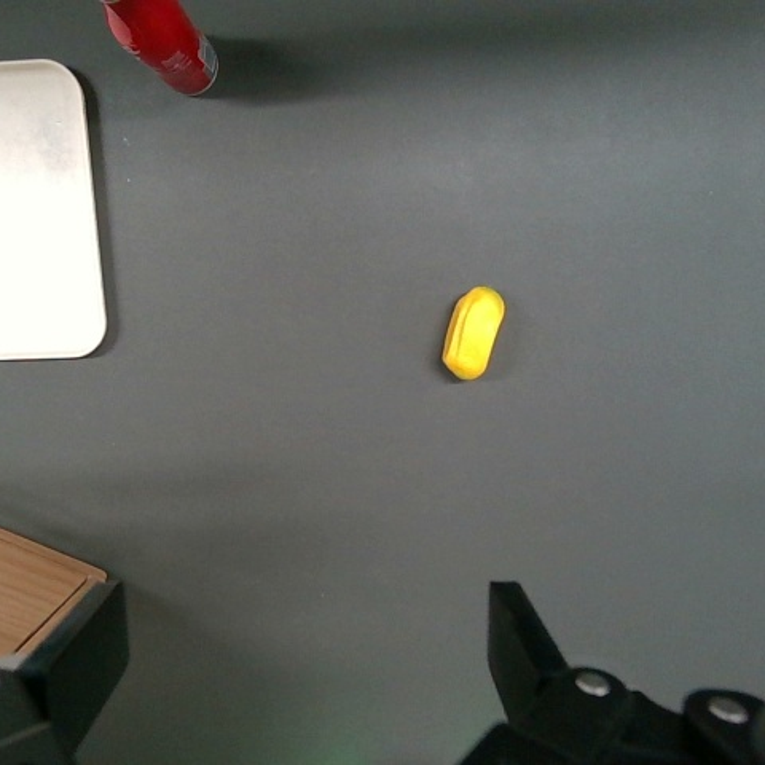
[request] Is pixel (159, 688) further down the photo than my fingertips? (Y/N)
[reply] Y
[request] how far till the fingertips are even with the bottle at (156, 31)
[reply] 308 mm
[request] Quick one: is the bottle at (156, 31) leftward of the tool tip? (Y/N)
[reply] Y
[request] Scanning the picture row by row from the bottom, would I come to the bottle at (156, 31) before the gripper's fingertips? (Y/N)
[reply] N
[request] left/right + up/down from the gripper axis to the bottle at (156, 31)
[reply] 120 mm left, then 264 mm up
